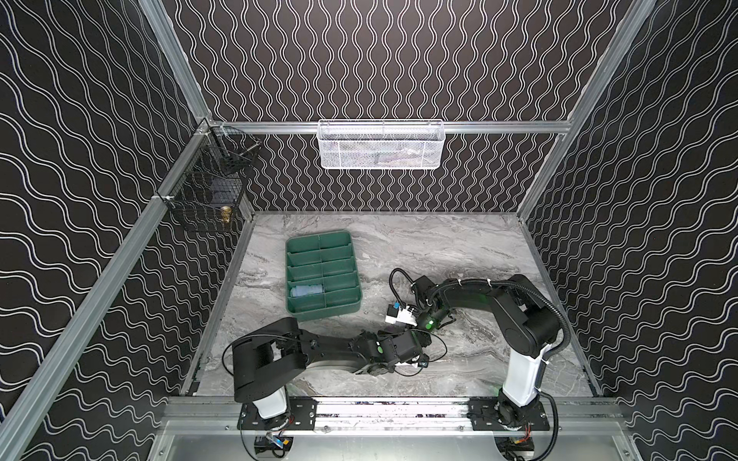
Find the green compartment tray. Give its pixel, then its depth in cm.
(327, 259), 102.4 cm
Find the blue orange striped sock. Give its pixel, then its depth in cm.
(303, 289), 94.7 cm
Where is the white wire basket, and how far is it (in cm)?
(387, 145), 104.0 cm
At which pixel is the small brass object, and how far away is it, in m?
(225, 211), 0.831 m
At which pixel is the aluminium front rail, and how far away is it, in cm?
(354, 417), 76.7 cm
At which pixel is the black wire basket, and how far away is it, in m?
(209, 188), 0.939 m
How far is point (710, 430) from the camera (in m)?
0.552
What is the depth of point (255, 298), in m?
0.981
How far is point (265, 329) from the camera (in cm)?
48.4
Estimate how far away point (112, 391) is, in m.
0.604
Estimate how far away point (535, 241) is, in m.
1.198
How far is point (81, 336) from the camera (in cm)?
50.7
